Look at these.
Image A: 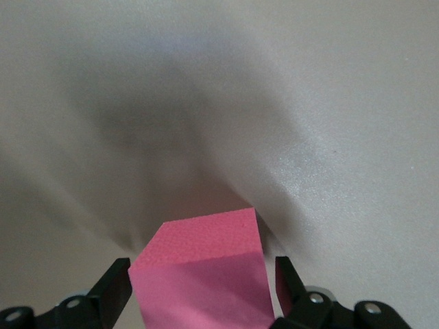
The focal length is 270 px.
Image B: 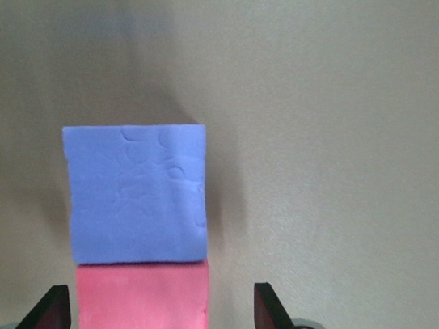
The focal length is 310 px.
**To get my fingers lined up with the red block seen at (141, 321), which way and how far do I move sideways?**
8mm to the left

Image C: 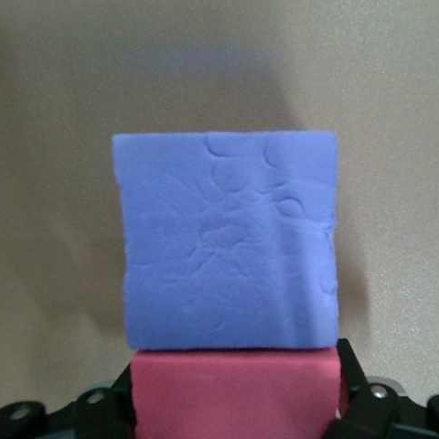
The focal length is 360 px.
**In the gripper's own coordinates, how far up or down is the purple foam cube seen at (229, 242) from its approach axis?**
61mm up

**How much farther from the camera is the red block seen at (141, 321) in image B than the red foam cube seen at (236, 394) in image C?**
39mm

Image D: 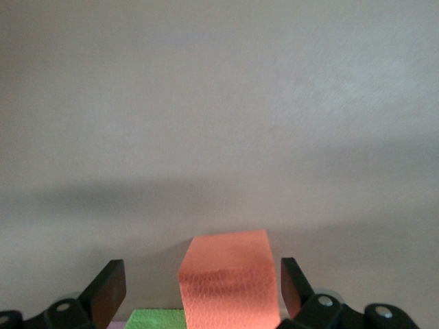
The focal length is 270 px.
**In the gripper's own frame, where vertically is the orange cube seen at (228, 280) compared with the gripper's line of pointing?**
9mm down

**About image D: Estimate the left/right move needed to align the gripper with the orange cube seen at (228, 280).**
15mm to the right

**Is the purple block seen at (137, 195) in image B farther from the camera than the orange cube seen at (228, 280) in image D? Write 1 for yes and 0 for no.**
0

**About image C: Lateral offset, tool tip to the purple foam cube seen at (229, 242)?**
1mm to the left

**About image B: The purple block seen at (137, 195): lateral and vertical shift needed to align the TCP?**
9mm to the left, 54mm up

